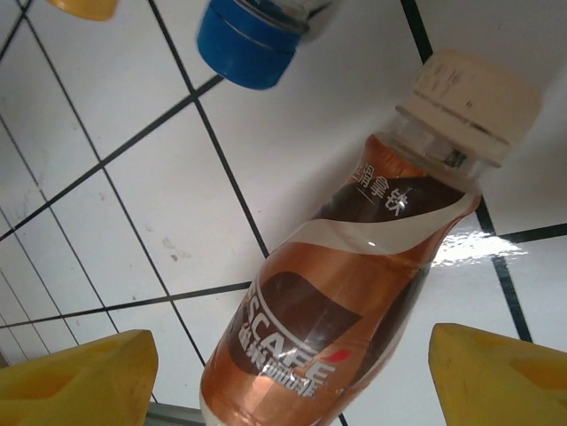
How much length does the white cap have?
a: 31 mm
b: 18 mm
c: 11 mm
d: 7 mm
a
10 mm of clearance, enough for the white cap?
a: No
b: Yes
a
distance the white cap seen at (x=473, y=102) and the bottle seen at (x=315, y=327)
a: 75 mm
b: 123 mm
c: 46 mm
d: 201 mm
a
